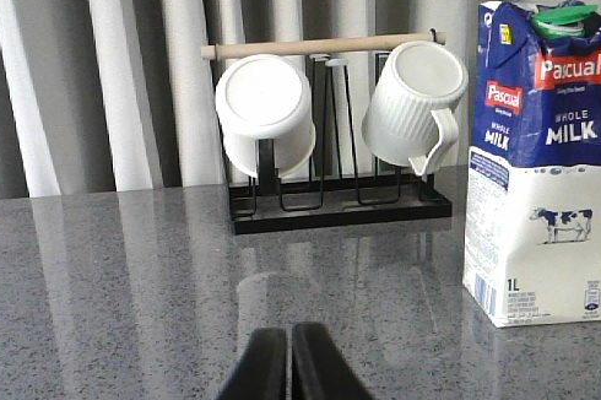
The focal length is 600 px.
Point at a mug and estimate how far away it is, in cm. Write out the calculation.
Position in the image: (410, 126)
Edge pixels: (395, 165), (443, 46)
Apparent span = √((443 - 395)² + (165 - 46)²) = 128 px
Actual span ≈ 11.7 cm
Distance = focal length · actual span / apparent span = 600 · 11.7 / 128 = 54.8 cm
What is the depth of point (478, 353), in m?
0.36
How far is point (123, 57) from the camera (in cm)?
70.1
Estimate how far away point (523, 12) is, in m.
0.35
